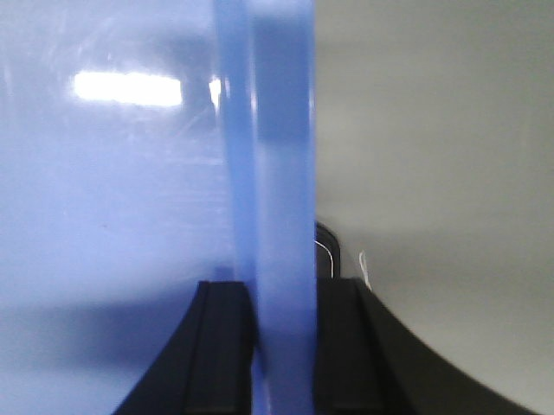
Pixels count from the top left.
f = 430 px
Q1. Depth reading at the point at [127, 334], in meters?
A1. Around 0.145 m.

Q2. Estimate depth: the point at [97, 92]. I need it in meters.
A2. Around 0.129 m.

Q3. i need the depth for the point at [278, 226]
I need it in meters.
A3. Around 0.100 m.

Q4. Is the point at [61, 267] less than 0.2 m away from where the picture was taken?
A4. Yes.

